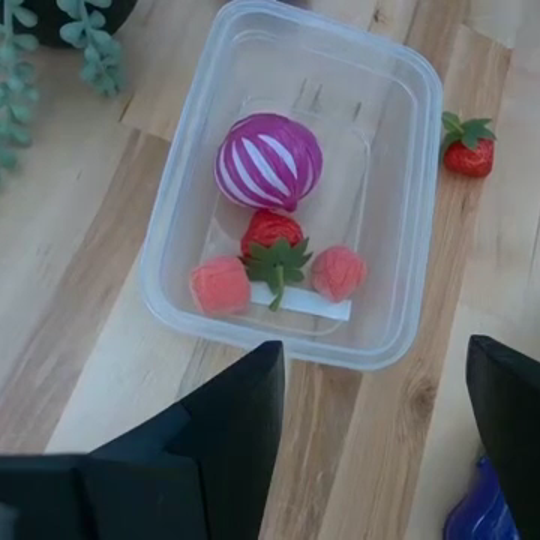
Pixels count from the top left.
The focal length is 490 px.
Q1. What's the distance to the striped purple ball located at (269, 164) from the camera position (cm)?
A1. About 22.3 centimetres.

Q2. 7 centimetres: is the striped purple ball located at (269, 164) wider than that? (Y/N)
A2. N.

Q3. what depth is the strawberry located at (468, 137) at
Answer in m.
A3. About 0.289 metres.

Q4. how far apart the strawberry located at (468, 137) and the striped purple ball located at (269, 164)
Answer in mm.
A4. About 132 millimetres.

